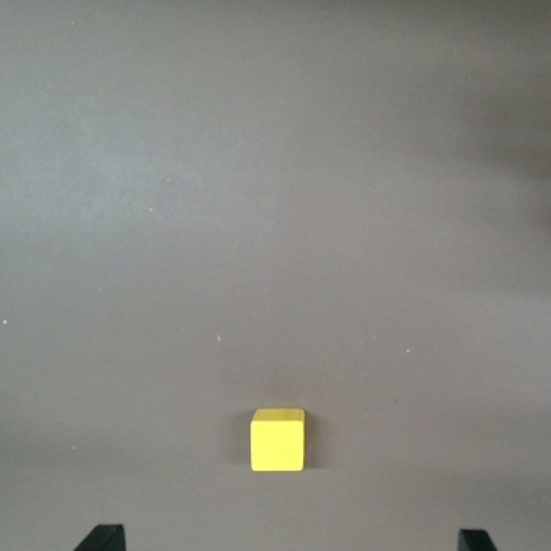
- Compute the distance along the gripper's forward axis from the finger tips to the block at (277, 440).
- 358mm.
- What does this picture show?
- A yellow block sits on a plain grey surface, with the dark tips of a gripper at the bottom edge.
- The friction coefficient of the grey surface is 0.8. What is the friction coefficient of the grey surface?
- The grey surface's friction coefficient is 0.8.
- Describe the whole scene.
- The view looks down on a mostly empty grey surface with a few small pale specks scattered over it. A single yellow block rests below the middle, with soft shadows on its left and right. Two black gripper tips poke in at the bottom left and bottom right.
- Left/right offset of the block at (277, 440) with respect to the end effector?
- Left by 39mm.
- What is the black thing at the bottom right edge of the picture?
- It looks like the tip of one of the gripper's fingers.
